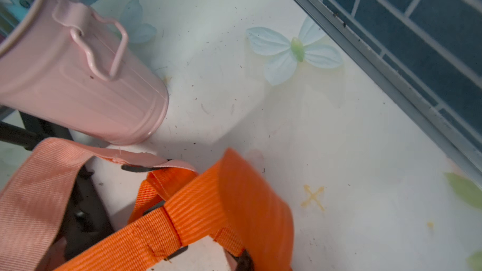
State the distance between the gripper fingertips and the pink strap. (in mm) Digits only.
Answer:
193
